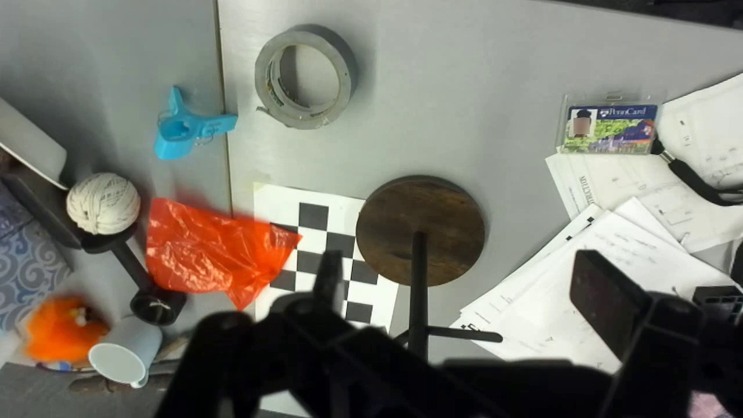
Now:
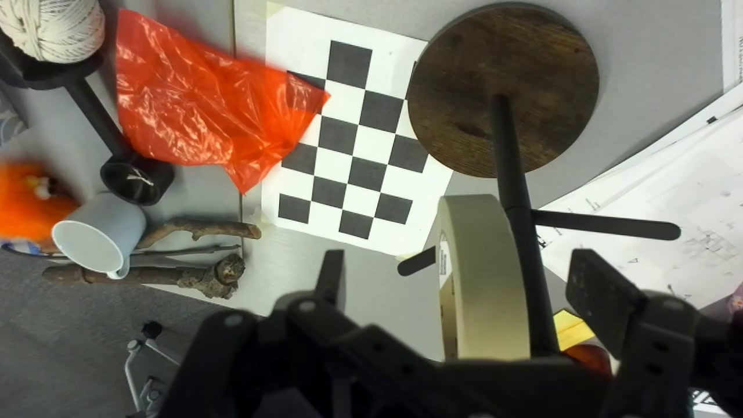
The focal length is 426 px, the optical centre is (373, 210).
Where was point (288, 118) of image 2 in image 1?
[272, 253]
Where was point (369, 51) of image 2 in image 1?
[326, 207]
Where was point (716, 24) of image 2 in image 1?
[550, 181]
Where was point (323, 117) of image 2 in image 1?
[298, 251]
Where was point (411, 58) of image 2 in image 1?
[356, 210]
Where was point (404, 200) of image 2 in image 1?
[366, 305]
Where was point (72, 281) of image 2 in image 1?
[96, 391]
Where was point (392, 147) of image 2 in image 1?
[351, 268]
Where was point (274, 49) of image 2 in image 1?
[259, 210]
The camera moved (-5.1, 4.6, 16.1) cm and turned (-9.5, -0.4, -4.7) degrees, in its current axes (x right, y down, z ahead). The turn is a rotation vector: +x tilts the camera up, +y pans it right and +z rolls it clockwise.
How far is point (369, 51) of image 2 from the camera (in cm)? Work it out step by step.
Match in image 1: (326, 207)
Lens distortion: small
Corrected for the turn = (326, 207) rotated by (9.5, 0.4, 4.7) degrees = (332, 132)
Disparity in y = 132 − 51 = 81 px
Pixels from centre = 132 − 210 = -78 px
Depth = (focal length × move down − pixels from centre × move ahead) ÷ disparity = (426 × 4.6 − (-78) × 16.1) ÷ 81 = (1959.6 − (-1255.8)) ÷ 81 = 3215.4 ÷ 81 = 39.7 cm
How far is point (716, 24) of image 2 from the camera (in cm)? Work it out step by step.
Match in image 1: (550, 181)
Lens distortion: small
Corrected for the turn = (550, 181) rotated by (9.5, 0.4, 4.7) degrees = (562, 124)
Disparity in x = 562 − 716 = -154 px
Pixels from centre = 562 − 373 = 189 px
Depth = (focal length × move right − pixels from centre × move ahead) ÷ disparity = (426 × (-5.1) − 189 × 16.1) ÷ (-154) = (-2172.6 − 3042.9) ÷ (-154) = -5215.5 ÷ (-154) = 33.9 cm
